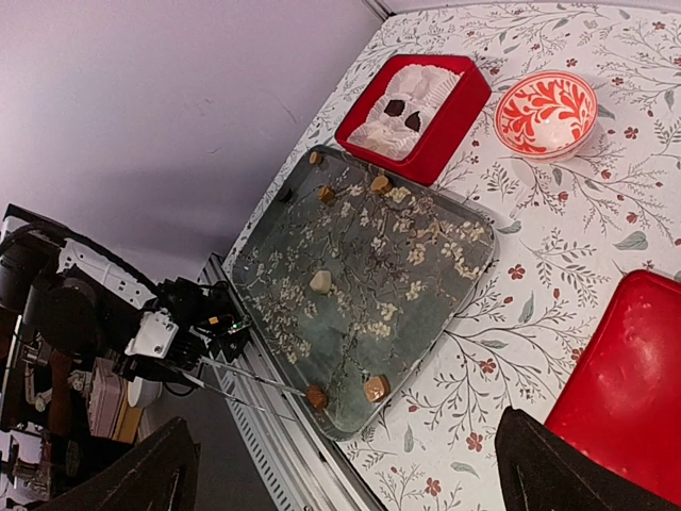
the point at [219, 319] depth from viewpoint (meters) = 0.606
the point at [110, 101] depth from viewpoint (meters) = 0.573
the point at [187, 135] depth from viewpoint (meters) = 0.690
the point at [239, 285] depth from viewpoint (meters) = 0.664
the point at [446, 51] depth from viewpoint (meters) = 0.536
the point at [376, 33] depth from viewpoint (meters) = 0.796
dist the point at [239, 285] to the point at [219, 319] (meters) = 0.083
